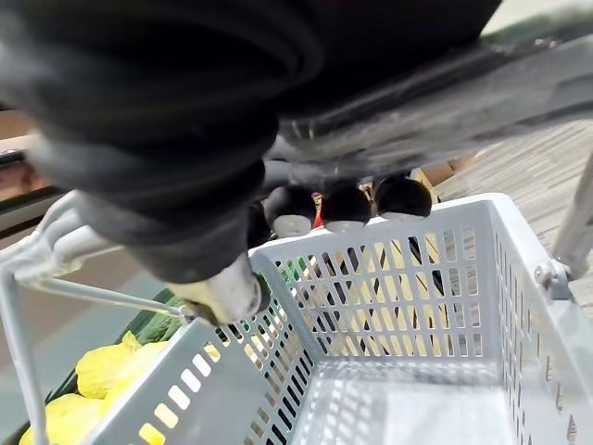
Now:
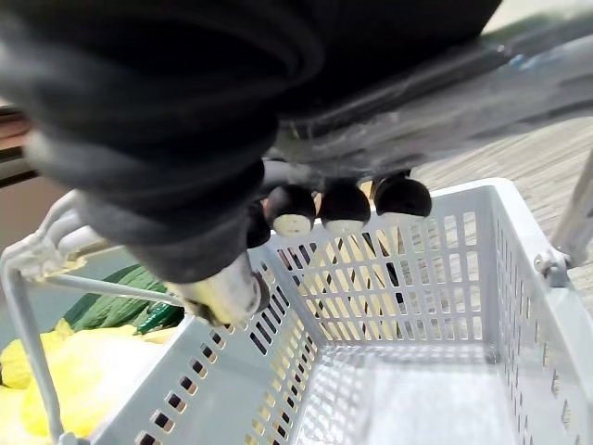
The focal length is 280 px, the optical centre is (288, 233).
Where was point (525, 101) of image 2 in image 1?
on the gripper
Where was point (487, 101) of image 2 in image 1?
on the gripper
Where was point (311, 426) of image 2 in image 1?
out of view
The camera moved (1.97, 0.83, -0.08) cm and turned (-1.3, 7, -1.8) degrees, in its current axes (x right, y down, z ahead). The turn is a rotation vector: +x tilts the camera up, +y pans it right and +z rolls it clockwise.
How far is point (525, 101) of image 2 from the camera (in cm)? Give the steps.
In image 1: it moves with the camera, so can't triangulate
Estimated depth ≈ 6.3 cm
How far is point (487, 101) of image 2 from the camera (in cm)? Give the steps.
In image 1: it moves with the camera, so can't triangulate
Estimated depth ≈ 6.5 cm
